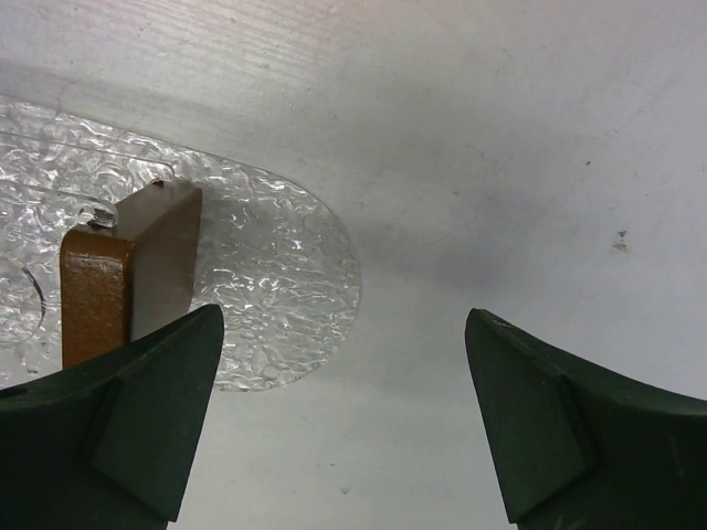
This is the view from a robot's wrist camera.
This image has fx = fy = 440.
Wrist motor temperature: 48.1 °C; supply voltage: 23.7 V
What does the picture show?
A gripper's two dark fingers are above a pale surface, with a brown block and a clear, rippled plastic piece on the left.
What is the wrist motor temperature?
48.1 °C
what is distance of the point at (299, 78) to the camera
Use centimeters.
17.7
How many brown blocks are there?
There is one brown block.
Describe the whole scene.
A clear, rippled plastic piece with a rounded end lies on a pale, slightly marked surface, and a brown block sits with it on the left. Two dark gripper fingers reach in from the bottom corners. The right side of the surface is mostly empty apart from a few small specks.
What distance separates the oval bubbly mat at (276, 287) from the camera (centimeters)?
21.1
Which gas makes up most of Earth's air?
Nitrogen
